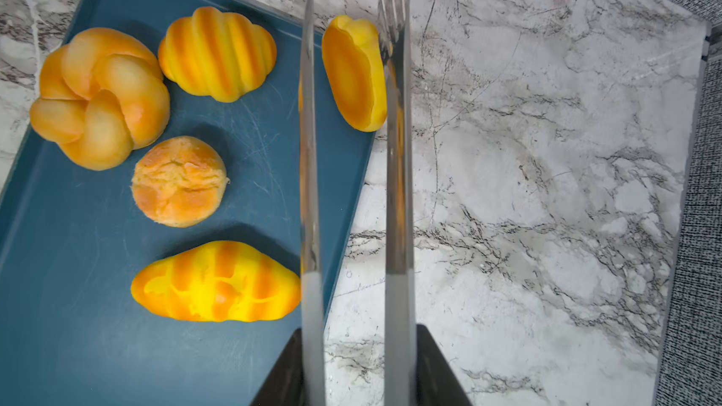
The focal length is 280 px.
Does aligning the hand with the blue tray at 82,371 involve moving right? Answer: no
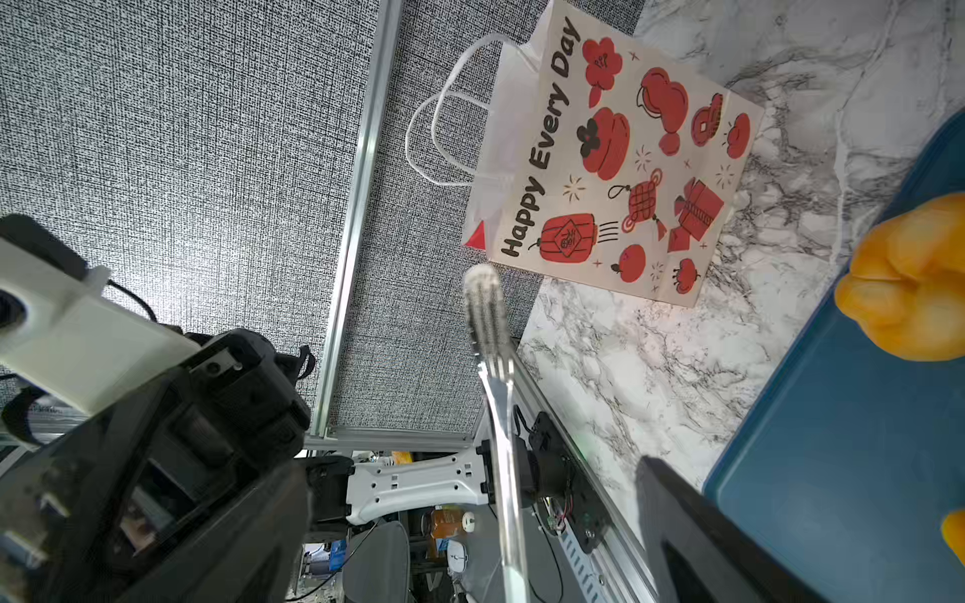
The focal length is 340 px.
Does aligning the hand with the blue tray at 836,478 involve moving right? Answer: yes
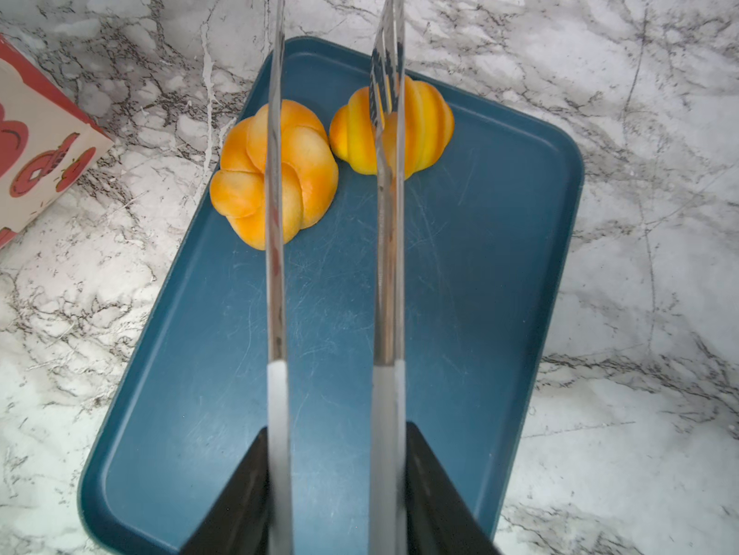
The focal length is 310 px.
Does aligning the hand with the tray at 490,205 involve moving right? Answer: yes
